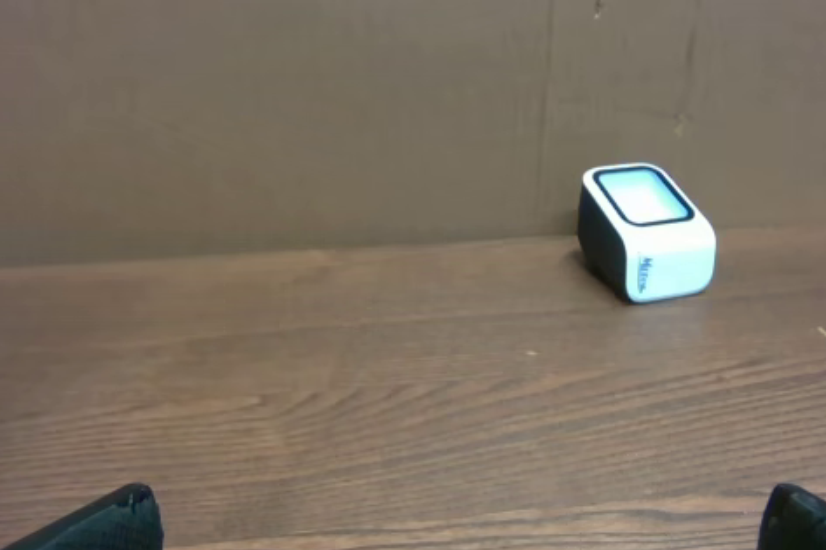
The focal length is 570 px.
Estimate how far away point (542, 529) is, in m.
0.295
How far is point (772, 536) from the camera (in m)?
0.084
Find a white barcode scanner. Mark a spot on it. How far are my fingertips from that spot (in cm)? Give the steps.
Where the fingertips would meet: pixel (442, 516), depth ≈ 9.5 cm
White barcode scanner: pixel (647, 234), depth ≈ 48.0 cm
Ahead = object depth − fingertip depth = 48.0 − 9.5 = 38.5 cm
Right of the fingertips ≈ 16.9 cm
Down from the fingertips ≈ -10.2 cm
Straight-line distance = √(ahead² + right² + down²) = √(38.5² + 16.9² + (-10.2)²) = 43.3 cm
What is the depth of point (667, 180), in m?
0.535
